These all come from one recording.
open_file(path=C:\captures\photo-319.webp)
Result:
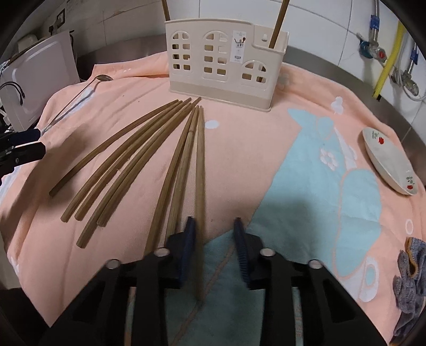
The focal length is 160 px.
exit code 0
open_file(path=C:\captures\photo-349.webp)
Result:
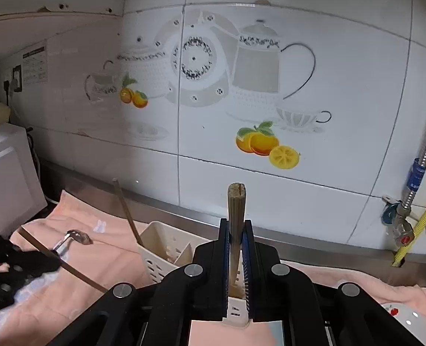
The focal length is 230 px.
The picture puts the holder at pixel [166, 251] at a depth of 37.6 centimeters.
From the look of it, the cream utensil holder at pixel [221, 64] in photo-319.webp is 20.0 centimeters from the camera.
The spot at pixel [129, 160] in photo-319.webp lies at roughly 16.4 centimeters from the camera.
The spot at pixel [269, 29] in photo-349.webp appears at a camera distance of 25.3 centimeters.
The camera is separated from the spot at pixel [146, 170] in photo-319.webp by 15.6 centimeters.
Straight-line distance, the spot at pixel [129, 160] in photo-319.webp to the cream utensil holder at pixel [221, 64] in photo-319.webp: 18.8 centimeters.
